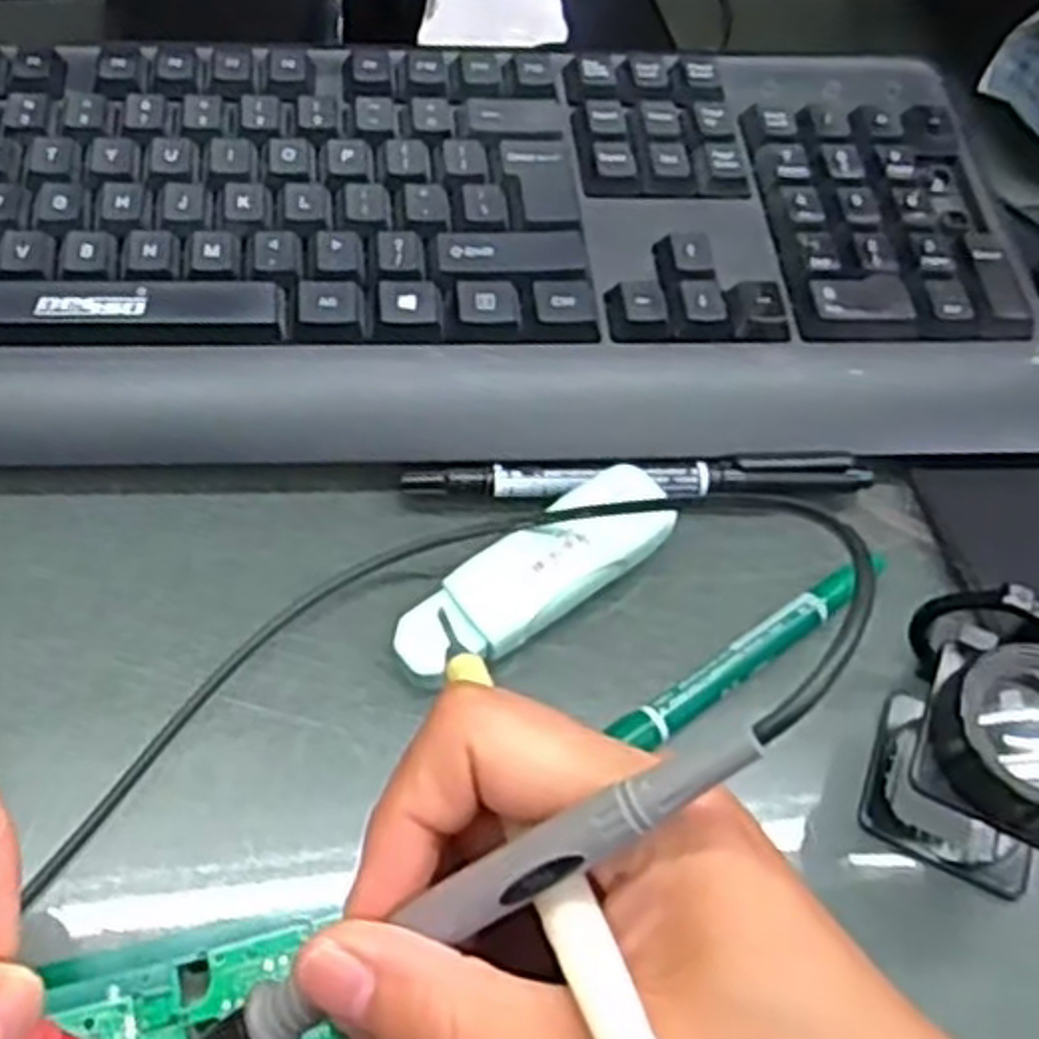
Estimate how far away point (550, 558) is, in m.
0.317
